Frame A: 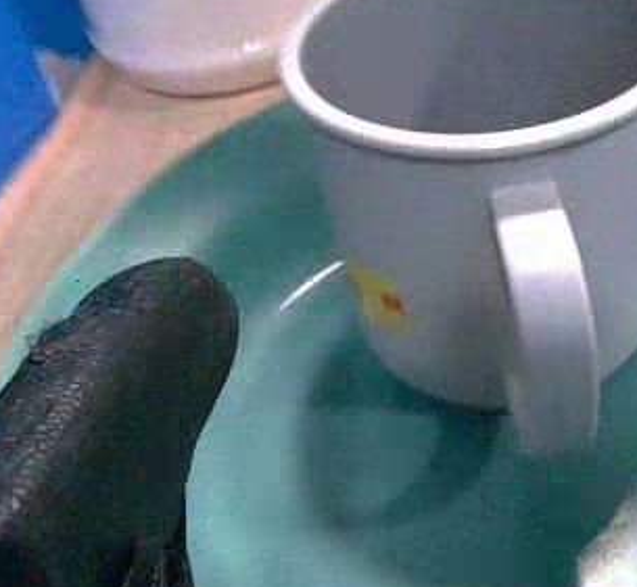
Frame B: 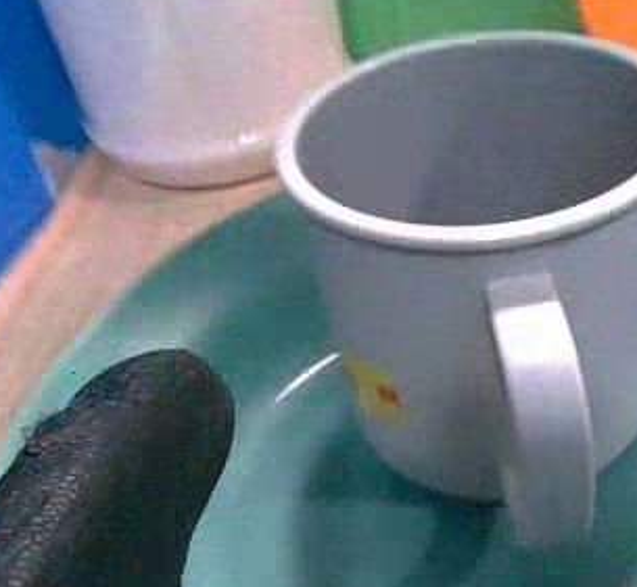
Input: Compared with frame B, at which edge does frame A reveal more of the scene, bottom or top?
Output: Bottom
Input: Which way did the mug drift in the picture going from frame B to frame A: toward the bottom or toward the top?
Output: Toward the top
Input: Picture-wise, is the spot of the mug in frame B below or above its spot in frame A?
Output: Below
